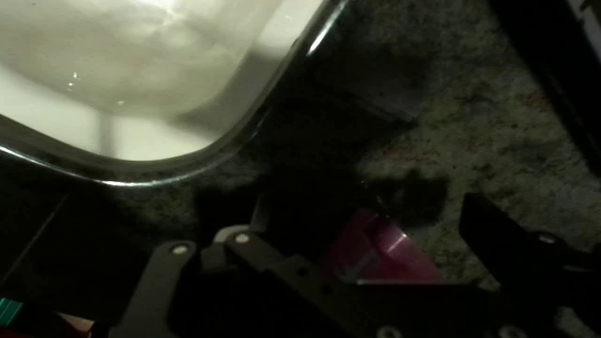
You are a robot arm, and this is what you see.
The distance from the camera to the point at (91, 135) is 0.18 meters.
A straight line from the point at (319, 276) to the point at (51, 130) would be 0.16 meters long.
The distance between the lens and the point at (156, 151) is 0.19 meters.
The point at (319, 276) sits 0.09 meters from the camera.
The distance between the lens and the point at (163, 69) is 0.19 meters.
